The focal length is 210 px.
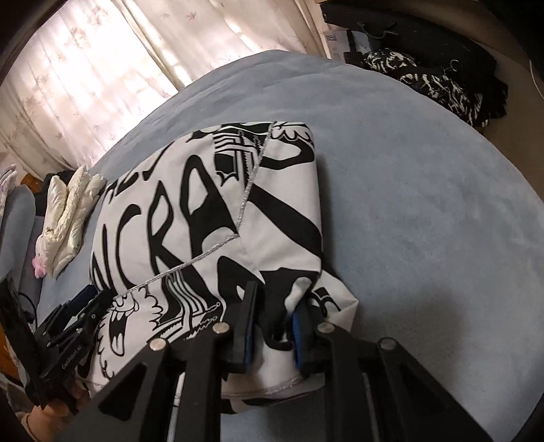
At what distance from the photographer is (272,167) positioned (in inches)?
6.21

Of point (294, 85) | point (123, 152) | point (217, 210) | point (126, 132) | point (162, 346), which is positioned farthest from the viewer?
point (126, 132)

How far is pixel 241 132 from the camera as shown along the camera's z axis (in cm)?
17.6

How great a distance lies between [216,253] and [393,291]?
0.124 metres

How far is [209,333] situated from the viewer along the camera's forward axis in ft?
0.241

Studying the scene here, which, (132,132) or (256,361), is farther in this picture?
(132,132)

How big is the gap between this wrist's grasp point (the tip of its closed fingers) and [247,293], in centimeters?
3.1

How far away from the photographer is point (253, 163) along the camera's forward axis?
161mm

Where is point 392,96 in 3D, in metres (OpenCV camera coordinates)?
(0.189, -0.223, 0.249)

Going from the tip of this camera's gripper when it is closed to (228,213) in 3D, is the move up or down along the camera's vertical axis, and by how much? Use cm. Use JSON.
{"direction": "up", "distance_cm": 5.0}

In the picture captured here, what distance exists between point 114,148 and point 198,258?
993 mm

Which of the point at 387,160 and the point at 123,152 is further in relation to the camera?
the point at 123,152

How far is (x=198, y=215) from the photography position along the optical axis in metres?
0.150

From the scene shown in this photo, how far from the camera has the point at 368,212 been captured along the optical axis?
0.166 meters

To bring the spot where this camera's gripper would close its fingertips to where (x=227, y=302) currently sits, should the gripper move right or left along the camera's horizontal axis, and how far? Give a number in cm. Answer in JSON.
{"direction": "left", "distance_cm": 3.3}

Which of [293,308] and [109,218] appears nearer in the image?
[293,308]

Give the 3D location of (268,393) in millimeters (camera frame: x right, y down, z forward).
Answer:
(-3, 74, 76)

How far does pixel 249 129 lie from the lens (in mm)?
179

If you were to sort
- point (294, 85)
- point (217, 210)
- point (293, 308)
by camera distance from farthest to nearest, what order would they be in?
point (294, 85) > point (217, 210) > point (293, 308)

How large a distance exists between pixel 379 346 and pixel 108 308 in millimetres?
254

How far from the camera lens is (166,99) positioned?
3.258 ft

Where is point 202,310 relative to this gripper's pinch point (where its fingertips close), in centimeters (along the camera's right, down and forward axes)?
(-5.4, 2.0, 0.9)

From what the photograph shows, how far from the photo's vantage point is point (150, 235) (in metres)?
0.160

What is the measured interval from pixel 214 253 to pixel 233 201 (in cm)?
4.0

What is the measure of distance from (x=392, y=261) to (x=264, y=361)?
4.41 inches

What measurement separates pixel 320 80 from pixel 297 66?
0.197m

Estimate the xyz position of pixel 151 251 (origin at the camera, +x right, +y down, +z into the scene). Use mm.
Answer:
(-107, 16, 157)
